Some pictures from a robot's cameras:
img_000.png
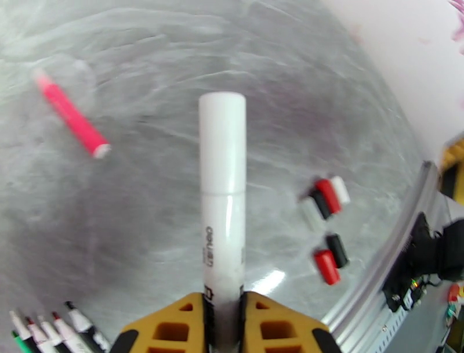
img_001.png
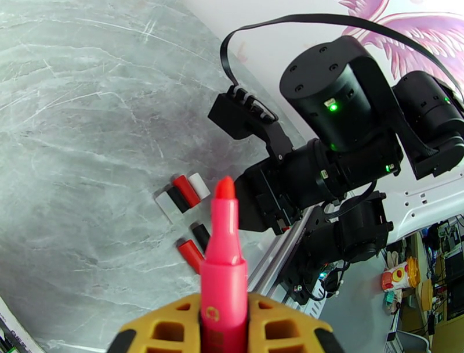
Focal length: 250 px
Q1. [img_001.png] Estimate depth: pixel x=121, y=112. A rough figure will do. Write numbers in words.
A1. two hundred eighty-two millimetres

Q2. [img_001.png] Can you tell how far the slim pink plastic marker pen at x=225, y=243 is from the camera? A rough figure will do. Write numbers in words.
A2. sixty-six millimetres

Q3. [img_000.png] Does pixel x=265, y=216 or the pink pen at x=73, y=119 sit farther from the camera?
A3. pixel x=265, y=216

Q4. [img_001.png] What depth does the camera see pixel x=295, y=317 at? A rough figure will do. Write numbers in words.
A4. sixty-six millimetres

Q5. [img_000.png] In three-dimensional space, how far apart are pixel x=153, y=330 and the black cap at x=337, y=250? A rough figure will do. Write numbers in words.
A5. two hundred twenty-five millimetres

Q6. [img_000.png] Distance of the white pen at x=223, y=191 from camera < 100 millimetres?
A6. yes

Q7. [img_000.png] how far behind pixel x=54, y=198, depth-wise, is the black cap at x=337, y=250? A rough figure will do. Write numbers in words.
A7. seventy-two millimetres

